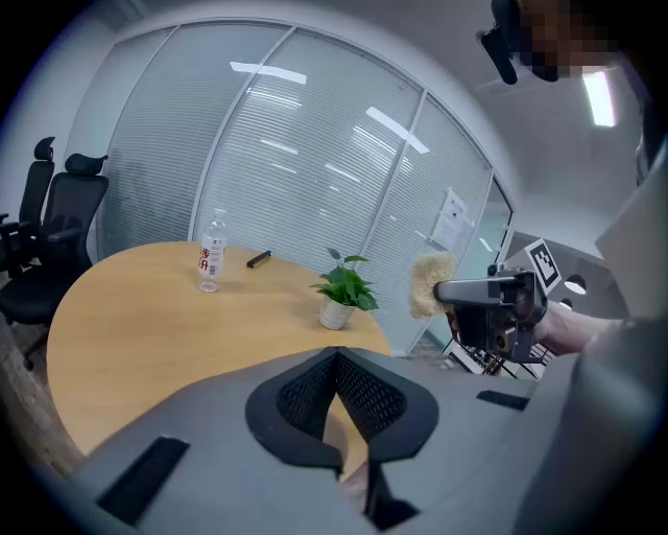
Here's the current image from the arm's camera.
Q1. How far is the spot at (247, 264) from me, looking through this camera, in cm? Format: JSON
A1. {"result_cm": 61.7}

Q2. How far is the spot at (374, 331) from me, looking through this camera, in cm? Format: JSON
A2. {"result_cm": 52.0}

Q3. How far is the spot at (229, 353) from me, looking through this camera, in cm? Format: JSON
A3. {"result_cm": 24.7}

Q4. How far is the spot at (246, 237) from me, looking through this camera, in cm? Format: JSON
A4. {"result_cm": 85.6}

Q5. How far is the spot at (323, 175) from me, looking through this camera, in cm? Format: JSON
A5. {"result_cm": 85.0}

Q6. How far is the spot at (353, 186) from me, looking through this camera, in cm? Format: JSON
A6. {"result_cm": 90.9}

